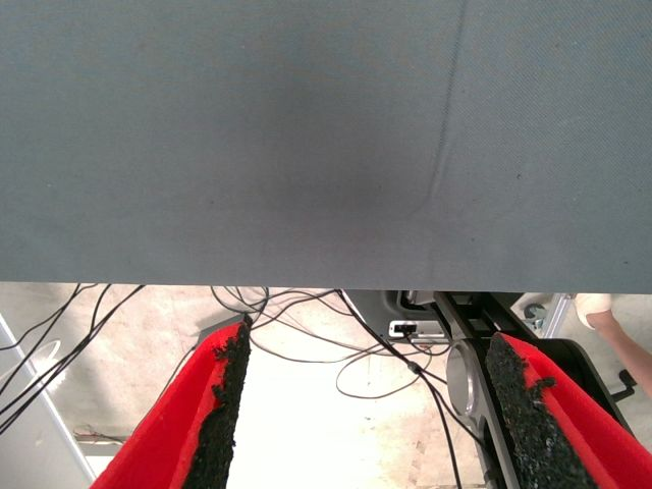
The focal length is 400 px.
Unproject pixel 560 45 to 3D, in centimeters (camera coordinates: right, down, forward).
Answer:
(10.8, -9.7, 18.6)

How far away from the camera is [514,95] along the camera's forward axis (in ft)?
0.652

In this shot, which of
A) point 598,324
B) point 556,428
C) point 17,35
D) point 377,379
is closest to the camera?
point 556,428

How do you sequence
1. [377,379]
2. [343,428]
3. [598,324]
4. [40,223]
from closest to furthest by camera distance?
[40,223], [598,324], [377,379], [343,428]

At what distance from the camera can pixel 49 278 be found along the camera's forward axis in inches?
10.18

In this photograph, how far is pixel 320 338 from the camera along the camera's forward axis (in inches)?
64.02

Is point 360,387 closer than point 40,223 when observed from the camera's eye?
No

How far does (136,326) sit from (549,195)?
1.674 m

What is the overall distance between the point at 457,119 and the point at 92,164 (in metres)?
0.199

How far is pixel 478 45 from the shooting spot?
7.32 inches

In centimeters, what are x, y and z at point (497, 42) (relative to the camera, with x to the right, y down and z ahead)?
(7.8, -9.7, 18.5)

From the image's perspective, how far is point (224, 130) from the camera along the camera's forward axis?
0.207 meters

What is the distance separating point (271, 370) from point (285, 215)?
5.284 feet

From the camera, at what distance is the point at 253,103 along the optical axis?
0.655ft

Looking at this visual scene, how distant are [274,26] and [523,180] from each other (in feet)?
0.511

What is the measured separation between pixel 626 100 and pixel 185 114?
0.740ft

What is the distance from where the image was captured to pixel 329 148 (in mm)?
213

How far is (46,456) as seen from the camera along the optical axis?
4.188ft

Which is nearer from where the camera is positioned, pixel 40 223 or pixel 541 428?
pixel 541 428

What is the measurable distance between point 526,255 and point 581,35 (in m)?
0.125

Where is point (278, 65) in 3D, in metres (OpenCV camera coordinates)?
(-0.026, -0.088, 0.190)

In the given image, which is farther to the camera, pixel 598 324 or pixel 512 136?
pixel 598 324

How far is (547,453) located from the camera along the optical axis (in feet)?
0.237
